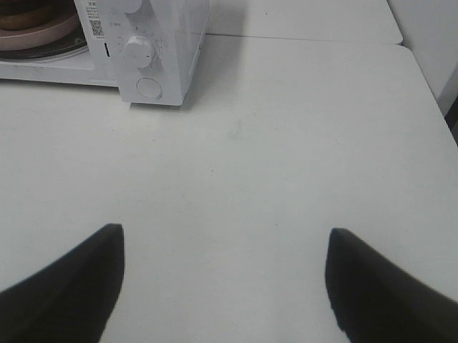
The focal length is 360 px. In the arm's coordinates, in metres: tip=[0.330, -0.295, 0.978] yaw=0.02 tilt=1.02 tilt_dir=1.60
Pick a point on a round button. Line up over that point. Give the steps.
Round button: at (148, 87)
Where the gripper would land: below the image
Offset right in the image ≈ -0.108 m
Offset up in the image ≈ 0.343 m
Image right, in the arm's axes = (cos(yaw), sin(yaw)) = (cos(0.02), sin(0.02)) = (1.000, 0.020)
Image up, in the arm's axes = (-sin(yaw), cos(yaw)) = (-0.020, 1.000)
Move = offset right × image right + offset up × image up = -0.108 × (1.000, 0.020) + 0.343 × (-0.020, 1.000) = (-0.115, 0.341) m
Goal = tip + move = (0.330, -0.295) + (-0.115, 0.341) = (0.215, 0.046) m
Length of the move = √((-0.115)² + 0.341²) = 0.360 m
Lined up to begin with (within 0.02 m)? 0.360 ≥ 0.02, so no
